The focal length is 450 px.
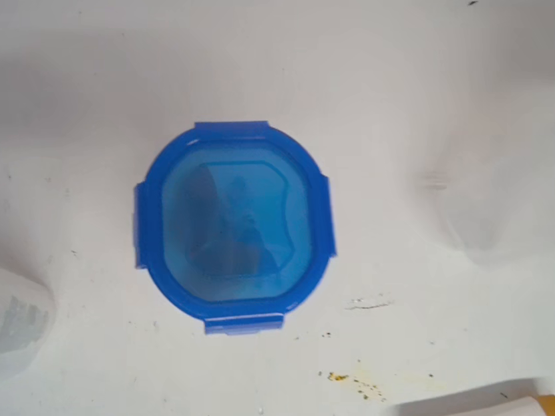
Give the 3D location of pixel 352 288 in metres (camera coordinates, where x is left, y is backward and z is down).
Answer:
(-0.055, -0.348, 0.058)

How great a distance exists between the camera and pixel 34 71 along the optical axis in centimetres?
33.8

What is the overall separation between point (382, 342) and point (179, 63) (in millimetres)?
259

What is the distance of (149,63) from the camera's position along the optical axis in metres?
0.360

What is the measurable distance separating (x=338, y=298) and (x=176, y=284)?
0.611 feet

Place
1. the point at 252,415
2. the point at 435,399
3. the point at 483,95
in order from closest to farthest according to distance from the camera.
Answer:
the point at 252,415
the point at 435,399
the point at 483,95

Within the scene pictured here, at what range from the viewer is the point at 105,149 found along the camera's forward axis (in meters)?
0.335

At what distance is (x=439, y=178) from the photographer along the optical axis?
0.385m

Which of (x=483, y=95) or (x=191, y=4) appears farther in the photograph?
(x=483, y=95)

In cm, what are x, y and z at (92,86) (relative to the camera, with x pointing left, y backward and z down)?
(14.7, -34.5, -8.9)

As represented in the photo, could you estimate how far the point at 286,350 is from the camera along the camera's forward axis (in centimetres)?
32.7

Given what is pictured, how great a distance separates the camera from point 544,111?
42.3cm

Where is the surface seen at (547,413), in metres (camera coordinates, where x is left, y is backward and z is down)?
(-0.186, -0.334, 0.136)

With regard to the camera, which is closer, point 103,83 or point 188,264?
point 188,264

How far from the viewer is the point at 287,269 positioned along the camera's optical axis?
19.5 centimetres

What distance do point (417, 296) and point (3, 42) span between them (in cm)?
37.4

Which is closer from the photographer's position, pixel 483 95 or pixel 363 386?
pixel 363 386

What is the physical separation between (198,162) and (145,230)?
0.037 metres

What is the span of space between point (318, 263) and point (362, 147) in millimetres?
203

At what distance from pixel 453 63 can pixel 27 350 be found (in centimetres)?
40.0

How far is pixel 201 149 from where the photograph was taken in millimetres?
197

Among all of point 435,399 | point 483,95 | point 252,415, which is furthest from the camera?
point 483,95

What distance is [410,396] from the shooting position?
339 mm
